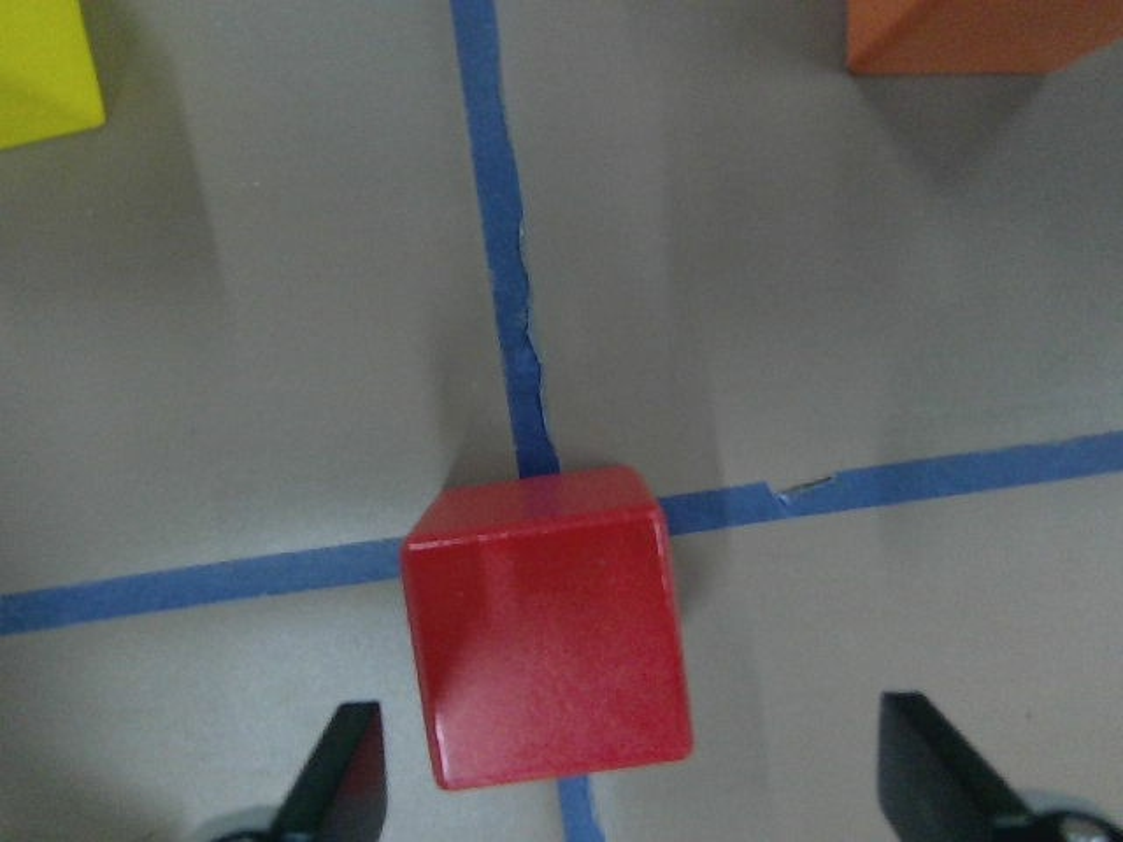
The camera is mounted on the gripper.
Input: With the gripper opened to 34 mm, will the red block at pixel 544,618 fit between the fingers?
Output: No.
Input: Camera-to-red block at pixel 544,618 range (mm)?
Output: 151
